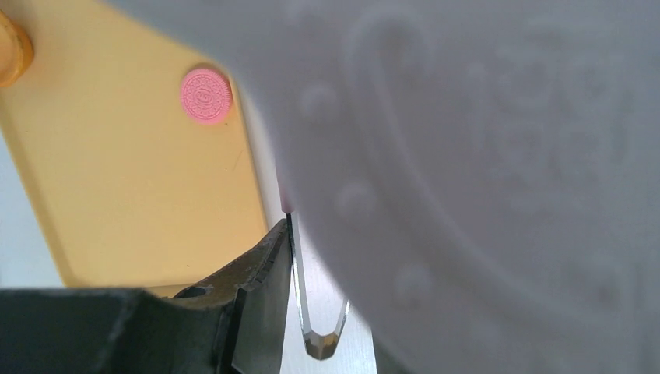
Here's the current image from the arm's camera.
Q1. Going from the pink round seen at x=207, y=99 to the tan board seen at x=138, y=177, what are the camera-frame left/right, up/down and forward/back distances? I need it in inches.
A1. left: 3.0 inches, then down: 2.4 inches, then forward: 1.3 inches

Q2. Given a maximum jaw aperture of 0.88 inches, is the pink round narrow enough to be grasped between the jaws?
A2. no

